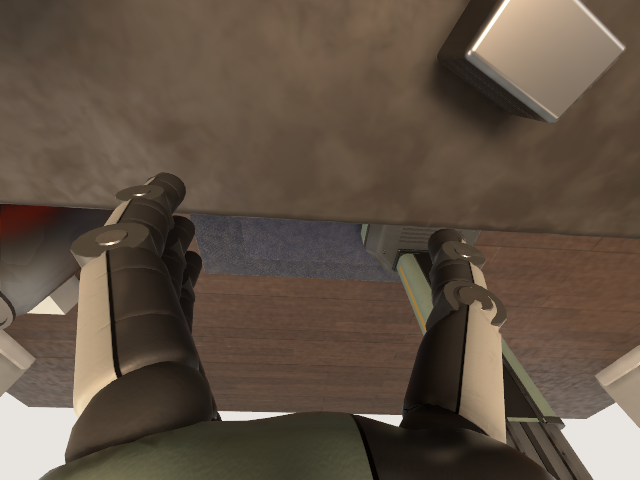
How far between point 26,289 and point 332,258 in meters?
1.261

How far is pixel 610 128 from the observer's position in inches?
8.59

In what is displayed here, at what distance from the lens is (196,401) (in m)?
0.039

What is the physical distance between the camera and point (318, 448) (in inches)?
1.17

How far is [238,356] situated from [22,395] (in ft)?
8.308

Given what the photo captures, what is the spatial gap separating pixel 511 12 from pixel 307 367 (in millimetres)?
2493

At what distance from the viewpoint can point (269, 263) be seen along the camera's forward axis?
1.492m

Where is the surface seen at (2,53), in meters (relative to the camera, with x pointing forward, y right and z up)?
(0.185, -0.244, 0.144)

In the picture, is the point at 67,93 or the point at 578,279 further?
the point at 578,279

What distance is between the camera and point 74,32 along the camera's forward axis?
0.178 metres

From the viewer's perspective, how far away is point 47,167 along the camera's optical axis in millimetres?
236

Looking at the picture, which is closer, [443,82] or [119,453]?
[119,453]

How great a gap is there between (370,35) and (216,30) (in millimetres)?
115

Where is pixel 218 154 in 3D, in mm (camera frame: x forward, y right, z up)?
(230, -97, 82)

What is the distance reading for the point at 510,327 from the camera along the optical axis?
1.905 m

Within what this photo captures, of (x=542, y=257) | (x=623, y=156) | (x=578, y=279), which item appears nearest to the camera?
(x=623, y=156)

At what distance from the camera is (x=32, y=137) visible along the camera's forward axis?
8.66 inches

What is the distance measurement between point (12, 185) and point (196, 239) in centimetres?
120.8

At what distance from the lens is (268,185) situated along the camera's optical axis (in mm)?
248

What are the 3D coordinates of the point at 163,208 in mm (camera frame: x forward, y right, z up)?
(92, -60, 12)

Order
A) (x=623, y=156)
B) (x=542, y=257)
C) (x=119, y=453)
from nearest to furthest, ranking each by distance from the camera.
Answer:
(x=119, y=453), (x=623, y=156), (x=542, y=257)

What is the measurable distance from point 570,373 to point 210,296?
337.9 cm

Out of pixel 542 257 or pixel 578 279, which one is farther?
pixel 578 279
